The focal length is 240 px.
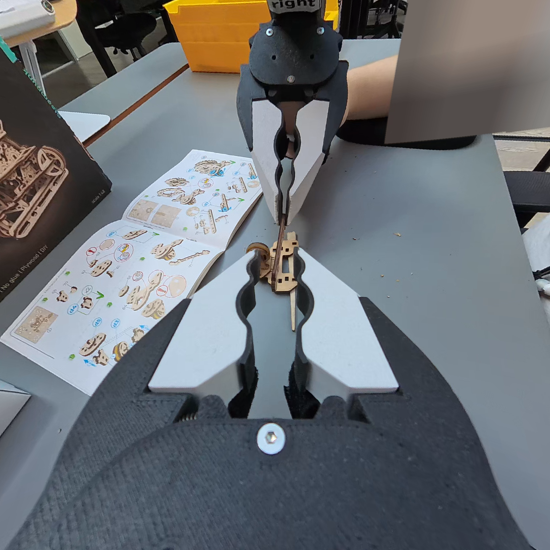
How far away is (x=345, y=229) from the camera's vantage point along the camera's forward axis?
0.243 meters

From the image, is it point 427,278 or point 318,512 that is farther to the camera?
point 427,278

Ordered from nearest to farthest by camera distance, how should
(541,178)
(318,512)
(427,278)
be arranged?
1. (318,512)
2. (427,278)
3. (541,178)

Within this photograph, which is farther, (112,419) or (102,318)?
(102,318)

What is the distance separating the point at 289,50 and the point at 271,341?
0.232 m

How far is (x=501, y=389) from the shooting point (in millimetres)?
155

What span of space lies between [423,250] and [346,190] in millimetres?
108

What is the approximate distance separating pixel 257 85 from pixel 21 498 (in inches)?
12.98

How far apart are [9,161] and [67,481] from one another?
29.4cm

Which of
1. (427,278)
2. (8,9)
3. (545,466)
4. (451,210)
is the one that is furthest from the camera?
(8,9)

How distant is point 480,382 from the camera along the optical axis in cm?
15.9

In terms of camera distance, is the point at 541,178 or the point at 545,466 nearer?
the point at 545,466

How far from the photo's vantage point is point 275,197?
0.198m

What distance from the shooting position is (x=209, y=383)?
0.216ft

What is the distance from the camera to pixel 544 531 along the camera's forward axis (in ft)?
0.395

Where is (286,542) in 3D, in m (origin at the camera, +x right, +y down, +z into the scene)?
(0.002, 0.042, 0.038)

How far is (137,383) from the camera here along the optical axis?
0.066 metres

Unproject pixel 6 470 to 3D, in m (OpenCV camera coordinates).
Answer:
(-0.174, 0.127, 0.159)

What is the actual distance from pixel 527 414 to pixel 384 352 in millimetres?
157

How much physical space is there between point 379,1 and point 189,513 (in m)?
4.154

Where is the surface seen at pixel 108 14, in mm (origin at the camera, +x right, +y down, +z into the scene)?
(-1287, -2022, 1844)

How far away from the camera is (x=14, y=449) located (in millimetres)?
166

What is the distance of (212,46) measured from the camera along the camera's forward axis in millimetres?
474
